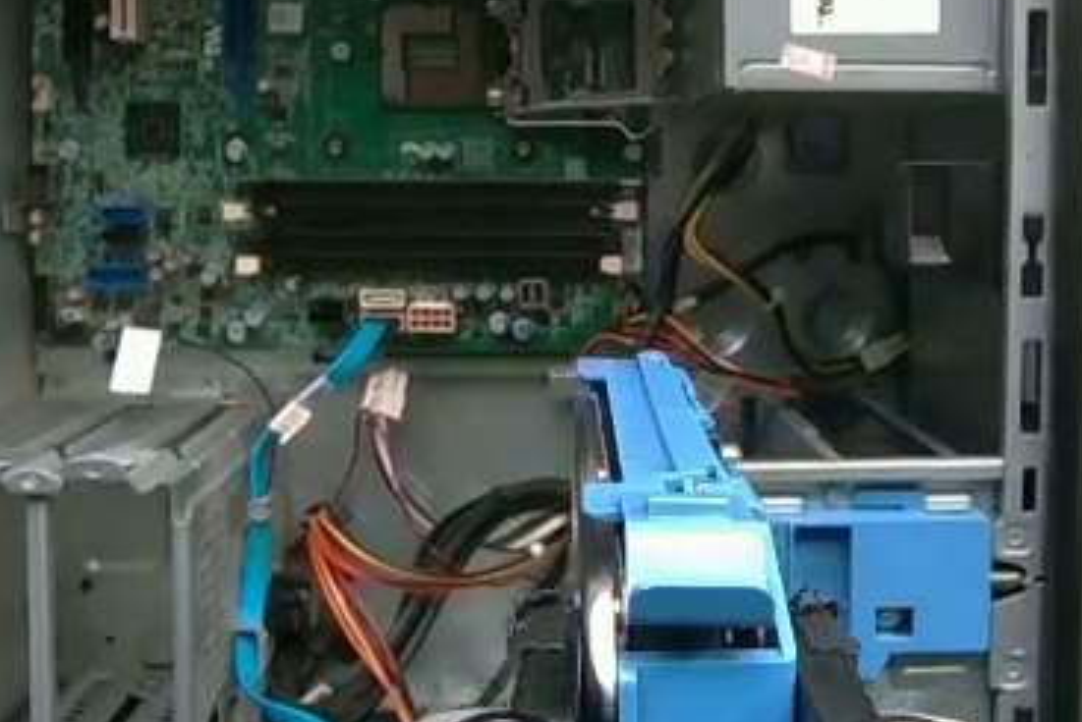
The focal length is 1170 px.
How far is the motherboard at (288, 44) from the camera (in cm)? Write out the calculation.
True span: about 24.5 cm
Opposite edges: (34, 40), (659, 51)
Span in the image = sqrt((659 - 34)^2 + (51 - 40)^2) = 625 px
Distance from the camera = focal length * true span / span in the image = 1170 * 24.5 / 625 = 45.9 cm
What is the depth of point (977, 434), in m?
0.36
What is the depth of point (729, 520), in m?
0.15
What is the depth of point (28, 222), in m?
0.45
